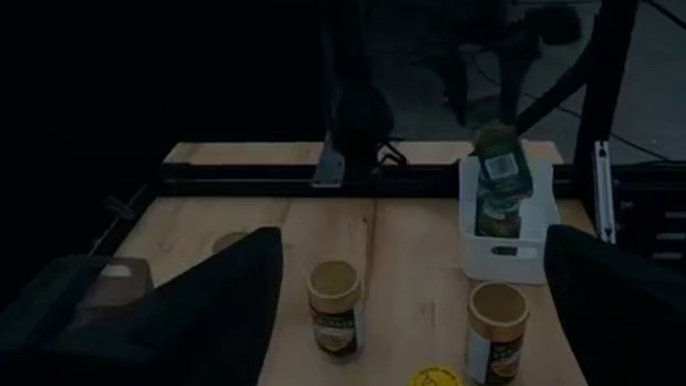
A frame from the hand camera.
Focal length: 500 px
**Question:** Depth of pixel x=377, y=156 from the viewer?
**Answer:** ~848 millimeters.

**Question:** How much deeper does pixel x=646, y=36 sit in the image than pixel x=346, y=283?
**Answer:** ~2763 millimeters.

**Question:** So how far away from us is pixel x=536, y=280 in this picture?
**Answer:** ~651 millimeters.

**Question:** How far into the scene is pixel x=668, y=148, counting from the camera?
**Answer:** ~2159 millimeters.

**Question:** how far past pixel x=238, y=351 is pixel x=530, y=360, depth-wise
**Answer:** ~479 millimeters.

